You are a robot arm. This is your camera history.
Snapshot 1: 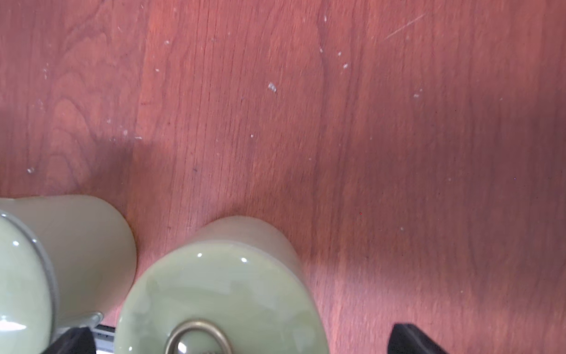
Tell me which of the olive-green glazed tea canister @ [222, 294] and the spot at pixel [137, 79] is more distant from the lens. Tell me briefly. It's the spot at pixel [137, 79].
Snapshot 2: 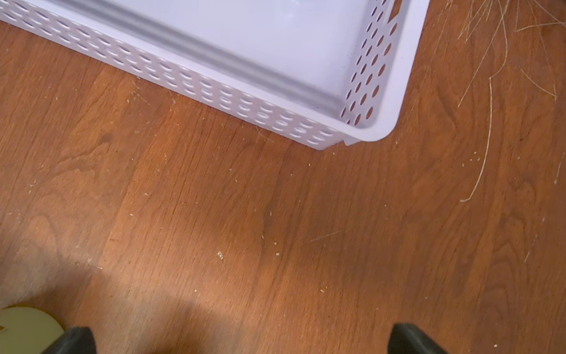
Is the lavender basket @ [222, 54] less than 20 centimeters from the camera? no
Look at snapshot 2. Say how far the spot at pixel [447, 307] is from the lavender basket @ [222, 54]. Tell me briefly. Around 27.2 centimeters, point to point.
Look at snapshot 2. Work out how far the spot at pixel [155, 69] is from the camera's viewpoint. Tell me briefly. Roughly 21.0 centimeters from the viewpoint.
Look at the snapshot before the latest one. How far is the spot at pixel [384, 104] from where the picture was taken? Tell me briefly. Depth: 19.7 centimeters.
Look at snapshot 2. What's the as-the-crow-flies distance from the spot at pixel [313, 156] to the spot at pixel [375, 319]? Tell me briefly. That's roughly 13.2 centimeters.
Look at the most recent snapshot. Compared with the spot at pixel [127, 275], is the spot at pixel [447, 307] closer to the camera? no
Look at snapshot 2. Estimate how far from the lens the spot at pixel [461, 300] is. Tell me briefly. The camera is 28.1 centimeters from the spot at pixel [461, 300].
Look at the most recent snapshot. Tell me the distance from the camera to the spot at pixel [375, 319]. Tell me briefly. It's roughly 26.4 centimeters from the lens.
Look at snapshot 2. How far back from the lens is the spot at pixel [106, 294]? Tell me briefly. Maybe 22.0 centimeters.
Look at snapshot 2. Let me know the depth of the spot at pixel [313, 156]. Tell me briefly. About 26.8 centimeters from the camera.
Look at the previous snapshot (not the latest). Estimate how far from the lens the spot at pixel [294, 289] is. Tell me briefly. It's about 10.6 centimeters away.
